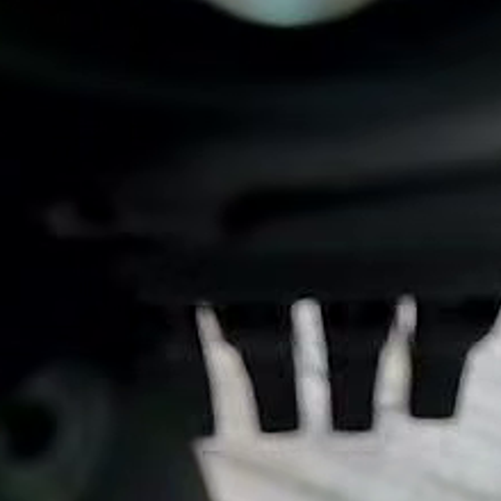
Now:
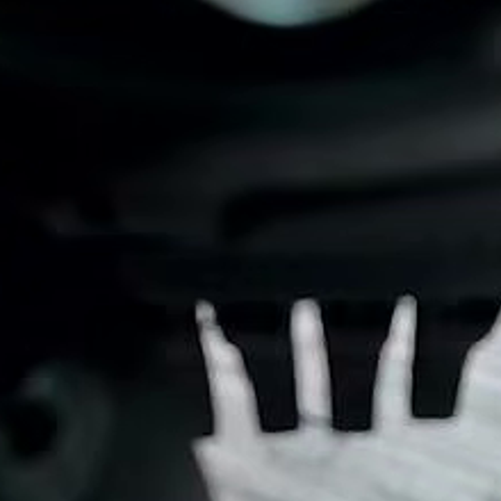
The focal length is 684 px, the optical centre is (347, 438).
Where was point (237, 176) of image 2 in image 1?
on the gripper
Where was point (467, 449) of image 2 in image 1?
out of view
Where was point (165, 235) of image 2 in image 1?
on the gripper
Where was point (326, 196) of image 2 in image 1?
on the gripper
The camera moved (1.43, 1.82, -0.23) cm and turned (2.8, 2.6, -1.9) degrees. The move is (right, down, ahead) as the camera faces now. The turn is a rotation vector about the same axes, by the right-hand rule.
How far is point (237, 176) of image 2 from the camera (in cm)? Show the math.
Same point in image 1: it moves with the camera, so can't triangulate
Estimated depth ≈ 6.8 cm
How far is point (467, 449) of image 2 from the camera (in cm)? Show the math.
Same point in image 1: out of view, so can't triangulate
Estimated depth ≈ 55.0 cm
